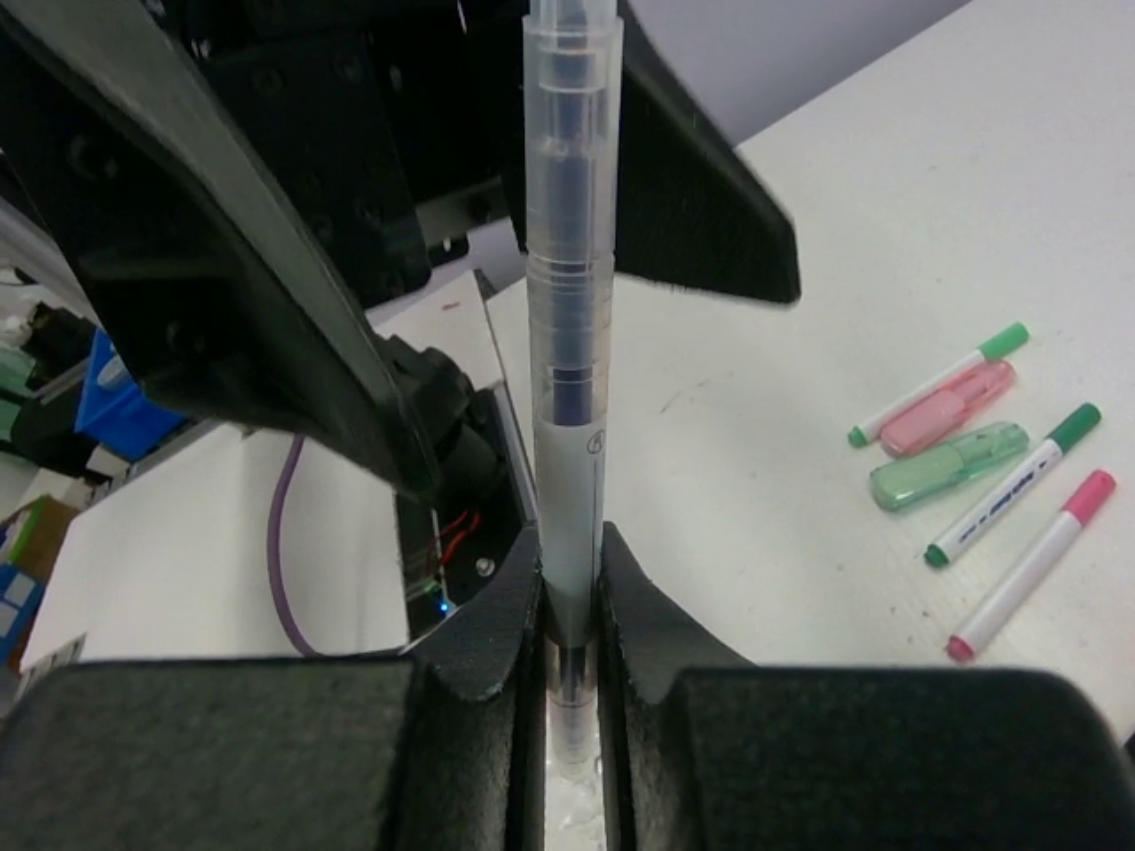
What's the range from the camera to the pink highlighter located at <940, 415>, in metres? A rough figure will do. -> I'd estimate 0.41m.
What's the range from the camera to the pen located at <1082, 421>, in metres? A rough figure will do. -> I'd estimate 0.37m.
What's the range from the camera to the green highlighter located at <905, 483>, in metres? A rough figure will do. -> I'd estimate 0.39m.
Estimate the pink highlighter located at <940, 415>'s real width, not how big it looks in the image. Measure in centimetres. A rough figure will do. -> Looks like 3cm.
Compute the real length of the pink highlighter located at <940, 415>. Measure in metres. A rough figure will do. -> It measures roughly 0.09m.
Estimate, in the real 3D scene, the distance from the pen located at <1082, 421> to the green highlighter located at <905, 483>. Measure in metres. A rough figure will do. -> Approximately 0.10m.
